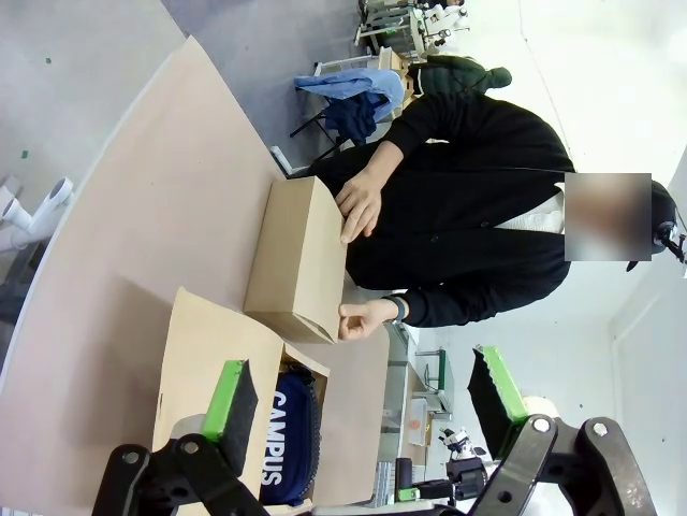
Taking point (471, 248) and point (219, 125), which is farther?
point (471, 248)

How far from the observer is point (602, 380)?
133.85 inches

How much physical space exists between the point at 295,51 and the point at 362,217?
2.256 meters

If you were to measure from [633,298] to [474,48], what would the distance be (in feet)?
10.632

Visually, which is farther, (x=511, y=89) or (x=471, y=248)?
(x=511, y=89)

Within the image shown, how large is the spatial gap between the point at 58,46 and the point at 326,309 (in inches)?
43.45

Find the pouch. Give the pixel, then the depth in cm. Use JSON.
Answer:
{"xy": [284, 446], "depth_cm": 54.6}

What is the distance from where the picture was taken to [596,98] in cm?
298.3

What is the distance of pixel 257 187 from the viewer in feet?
2.050

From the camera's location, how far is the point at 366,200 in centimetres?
75.5

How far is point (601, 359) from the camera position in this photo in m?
3.526

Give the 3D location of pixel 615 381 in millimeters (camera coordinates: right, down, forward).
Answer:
(2931, 1263, 3335)

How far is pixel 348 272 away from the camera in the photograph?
1.025 metres

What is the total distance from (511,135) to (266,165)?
0.567 meters

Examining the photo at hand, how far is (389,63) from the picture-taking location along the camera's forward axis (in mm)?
2420

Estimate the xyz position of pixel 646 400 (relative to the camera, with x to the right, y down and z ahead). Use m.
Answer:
(2.985, 1.344, 2.822)

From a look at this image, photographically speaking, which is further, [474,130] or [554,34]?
[554,34]

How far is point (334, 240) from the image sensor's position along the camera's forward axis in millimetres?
685
